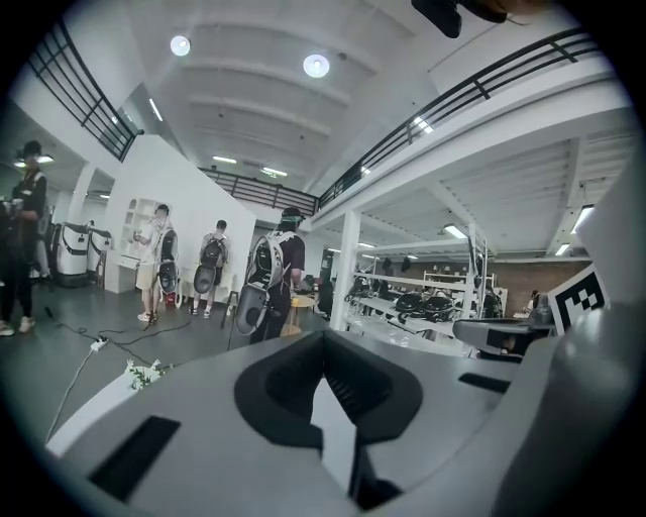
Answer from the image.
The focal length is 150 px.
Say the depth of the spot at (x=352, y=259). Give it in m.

It's 2.868 metres away.

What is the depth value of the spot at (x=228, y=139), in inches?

184.7 inches or so.

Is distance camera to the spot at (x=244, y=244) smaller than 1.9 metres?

No

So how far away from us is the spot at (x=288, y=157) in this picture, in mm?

Maybe 5865 millimetres.

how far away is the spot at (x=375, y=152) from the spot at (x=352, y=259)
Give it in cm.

They're about 229.9 centimetres apart.

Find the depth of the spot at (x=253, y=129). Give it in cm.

I'd estimate 438.5 centimetres.

